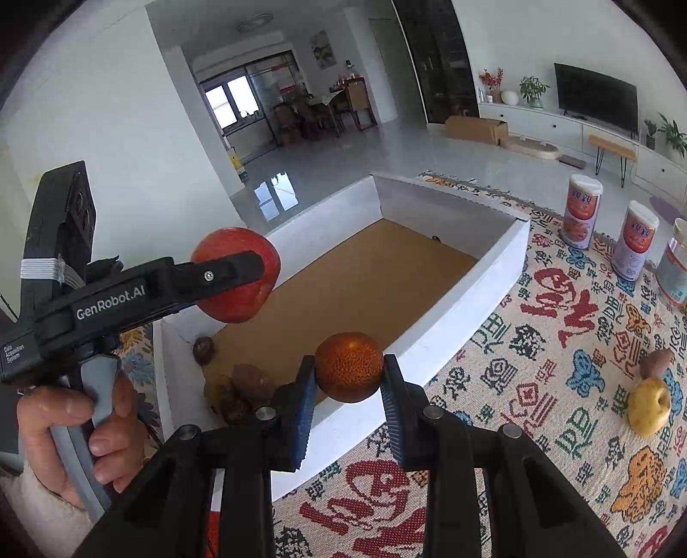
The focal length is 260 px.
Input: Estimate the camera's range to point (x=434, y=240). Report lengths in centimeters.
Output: 42
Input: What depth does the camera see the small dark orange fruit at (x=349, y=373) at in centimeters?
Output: 11
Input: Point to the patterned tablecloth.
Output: (x=537, y=386)
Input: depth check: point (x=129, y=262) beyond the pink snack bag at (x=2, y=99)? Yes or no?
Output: not in frame
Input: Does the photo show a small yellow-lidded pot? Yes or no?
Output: no
